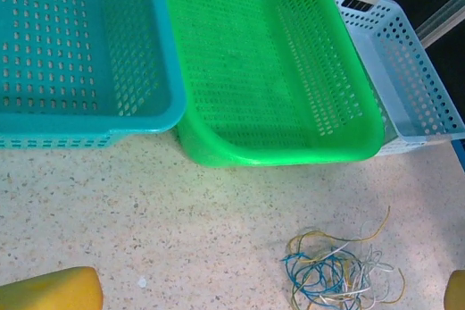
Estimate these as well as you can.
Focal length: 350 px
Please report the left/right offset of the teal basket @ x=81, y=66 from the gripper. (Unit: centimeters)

Probably 19.8 centimeters left.

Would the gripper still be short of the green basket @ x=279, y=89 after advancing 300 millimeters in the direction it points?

Yes

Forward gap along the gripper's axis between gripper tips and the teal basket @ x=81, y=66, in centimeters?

Around 29.1 centimeters to go.

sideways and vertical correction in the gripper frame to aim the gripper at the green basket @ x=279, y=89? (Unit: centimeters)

Go 1.0 centimeters right and 6.5 centimeters down.

